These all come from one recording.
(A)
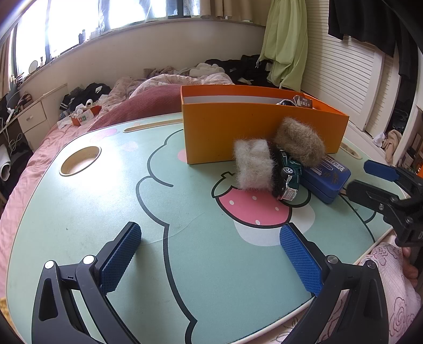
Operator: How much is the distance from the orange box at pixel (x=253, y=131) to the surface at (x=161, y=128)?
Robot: 15.9 centimetres
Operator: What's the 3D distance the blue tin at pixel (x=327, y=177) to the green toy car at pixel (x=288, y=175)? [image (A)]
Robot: 5.4 centimetres
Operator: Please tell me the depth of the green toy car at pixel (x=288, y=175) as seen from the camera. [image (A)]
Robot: 12.4 centimetres
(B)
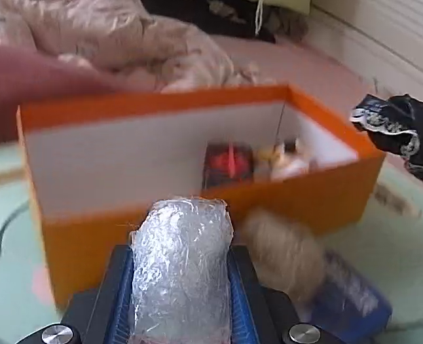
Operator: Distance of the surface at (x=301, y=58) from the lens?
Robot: 101.4 centimetres
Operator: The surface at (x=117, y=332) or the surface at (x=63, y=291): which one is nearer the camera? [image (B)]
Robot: the surface at (x=117, y=332)
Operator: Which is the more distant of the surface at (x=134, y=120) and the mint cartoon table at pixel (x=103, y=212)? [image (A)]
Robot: the surface at (x=134, y=120)
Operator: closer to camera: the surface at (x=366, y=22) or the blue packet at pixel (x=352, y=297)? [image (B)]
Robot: the blue packet at pixel (x=352, y=297)
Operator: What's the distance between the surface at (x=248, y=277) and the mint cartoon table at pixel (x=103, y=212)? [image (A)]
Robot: 13.1 centimetres
